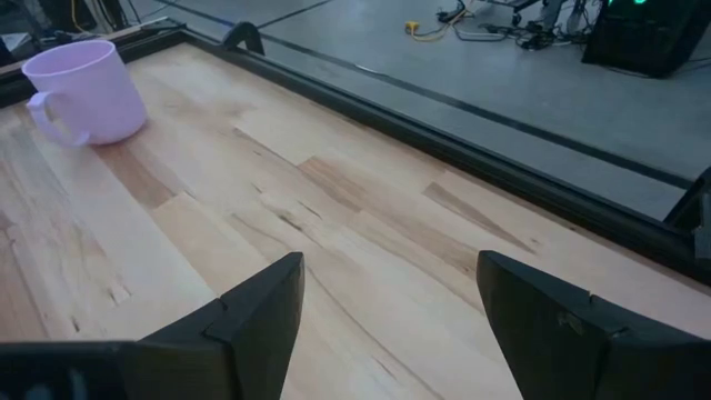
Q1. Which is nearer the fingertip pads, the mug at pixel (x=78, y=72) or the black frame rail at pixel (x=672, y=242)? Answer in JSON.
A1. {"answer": "black frame rail"}

